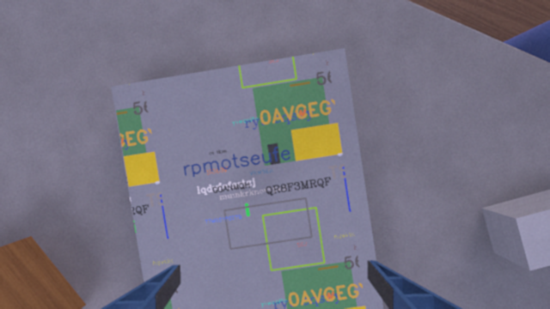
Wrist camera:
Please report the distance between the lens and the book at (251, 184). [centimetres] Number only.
17.2
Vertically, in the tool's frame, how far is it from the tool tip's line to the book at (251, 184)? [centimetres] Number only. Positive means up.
3.2
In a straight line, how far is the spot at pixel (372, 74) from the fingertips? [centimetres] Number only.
13.9
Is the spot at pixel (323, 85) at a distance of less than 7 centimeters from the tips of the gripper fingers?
no
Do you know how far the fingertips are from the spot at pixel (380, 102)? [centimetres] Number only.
12.9
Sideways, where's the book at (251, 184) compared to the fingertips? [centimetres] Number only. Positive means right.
-1.3
